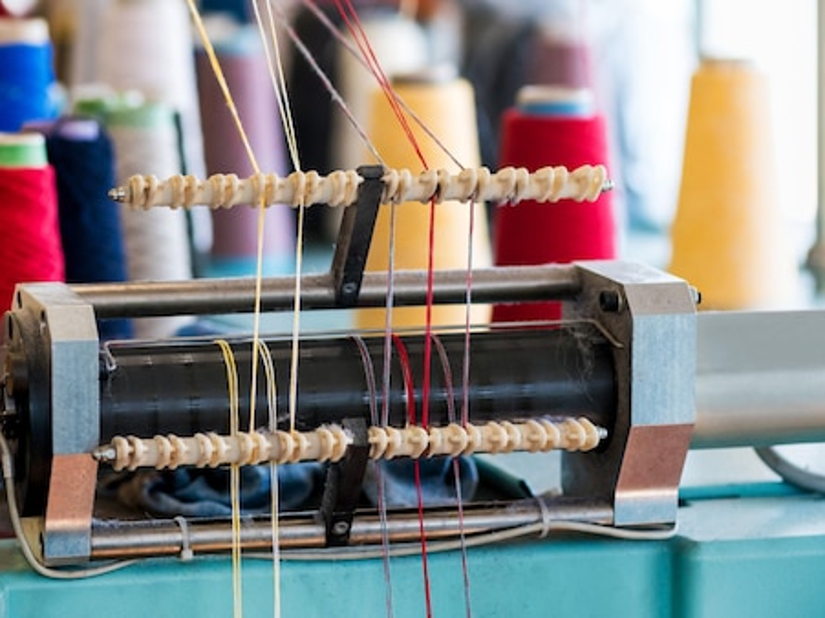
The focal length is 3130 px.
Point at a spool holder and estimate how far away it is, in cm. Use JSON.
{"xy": [593, 479], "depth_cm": 161.1}
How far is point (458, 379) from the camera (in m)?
1.57
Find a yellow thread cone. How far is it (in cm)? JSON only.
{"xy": [416, 216], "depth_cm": 195.8}
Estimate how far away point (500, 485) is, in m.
1.71
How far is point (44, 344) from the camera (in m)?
1.53
